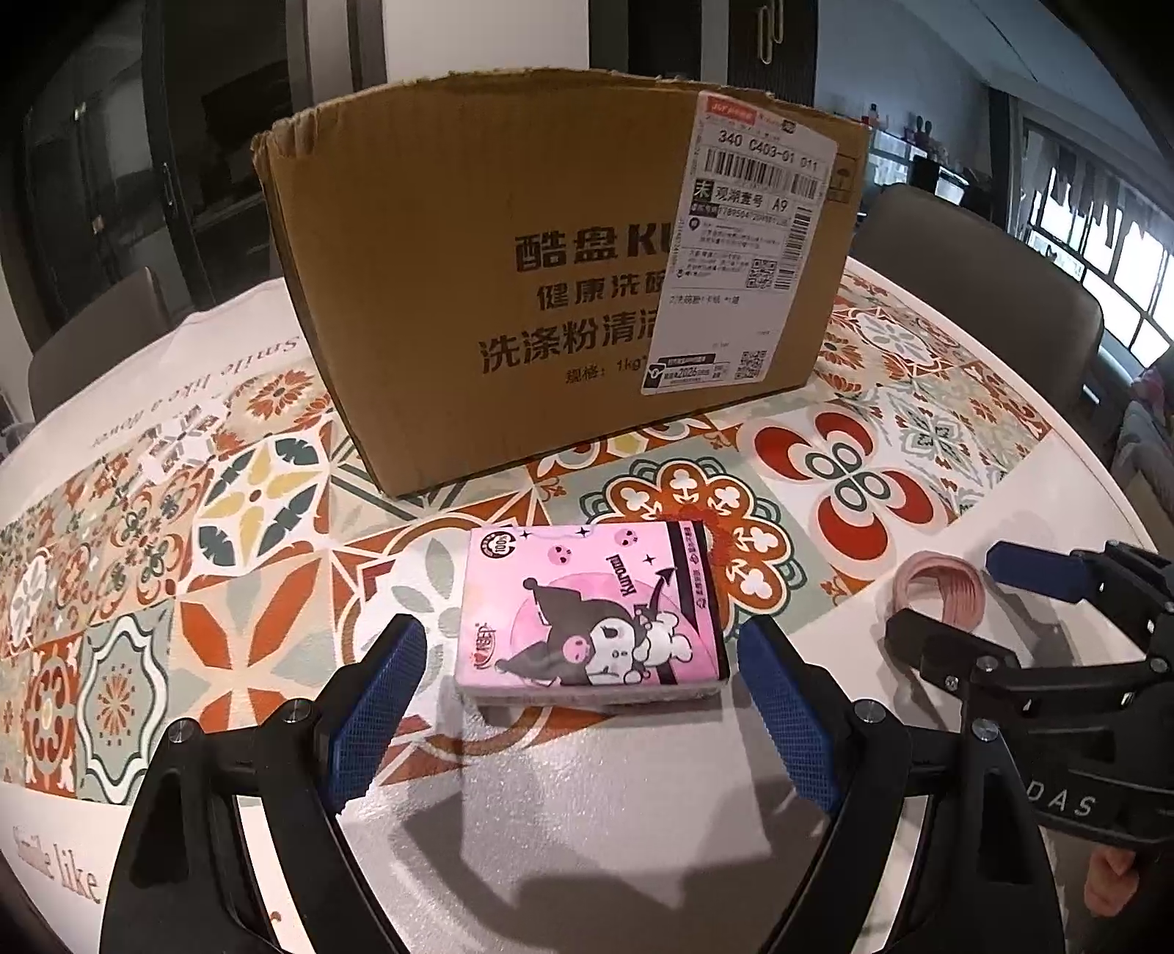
Question: At what distance from the camera does the cardboard box appear, in cm? A rough figure will do. Answer in a sentence.
Answer: I'd say 10cm.

Question: The pink cartoon tissue pack — how wide is it in reality, in cm? A rough figure will do. Tell me briefly.
Answer: Best guess: 7cm.

Question: Based on this photo, what's the distance between the patterned tile cloth @ x=210, y=594 and the pink cartoon tissue pack @ x=605, y=610, in cm? A rough figure will do. Tell me briefly.
Answer: Estimated: 17cm.

